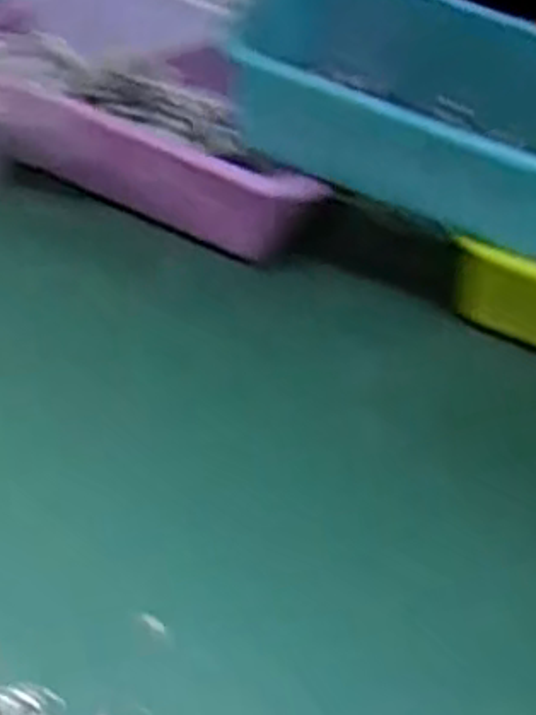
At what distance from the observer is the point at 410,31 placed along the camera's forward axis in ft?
2.33

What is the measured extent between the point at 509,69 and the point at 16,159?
35.1 centimetres

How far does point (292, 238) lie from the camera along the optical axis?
63.5 cm

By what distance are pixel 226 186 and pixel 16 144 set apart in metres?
0.17

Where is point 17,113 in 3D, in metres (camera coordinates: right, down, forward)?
(-0.172, -0.164, 0.666)

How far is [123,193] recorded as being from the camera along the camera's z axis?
69.9 centimetres

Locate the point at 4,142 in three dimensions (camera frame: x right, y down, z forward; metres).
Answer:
(-0.188, -0.150, 0.687)

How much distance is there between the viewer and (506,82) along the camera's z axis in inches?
28.60

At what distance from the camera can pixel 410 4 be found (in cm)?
69.4

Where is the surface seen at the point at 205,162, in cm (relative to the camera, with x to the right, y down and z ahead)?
(-4.2, -12.0, 62.6)

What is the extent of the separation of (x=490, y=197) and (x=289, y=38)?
21.0 cm

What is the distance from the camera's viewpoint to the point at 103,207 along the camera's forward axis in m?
0.71

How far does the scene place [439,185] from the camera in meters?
0.62

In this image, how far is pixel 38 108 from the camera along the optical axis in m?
0.66

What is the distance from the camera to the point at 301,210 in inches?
24.54
